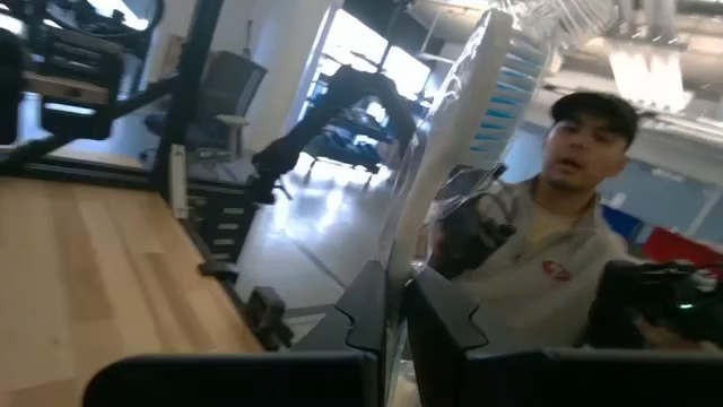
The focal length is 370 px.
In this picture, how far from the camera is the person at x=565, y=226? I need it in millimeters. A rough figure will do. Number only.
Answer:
826
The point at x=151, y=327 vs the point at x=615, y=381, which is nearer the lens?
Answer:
point at x=615, y=381
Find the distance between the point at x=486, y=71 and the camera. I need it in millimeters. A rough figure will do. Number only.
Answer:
84
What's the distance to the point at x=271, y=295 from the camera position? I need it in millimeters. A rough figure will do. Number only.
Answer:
468
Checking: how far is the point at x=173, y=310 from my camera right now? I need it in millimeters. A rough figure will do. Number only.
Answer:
453
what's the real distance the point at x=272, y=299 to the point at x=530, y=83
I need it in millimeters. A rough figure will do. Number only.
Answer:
431
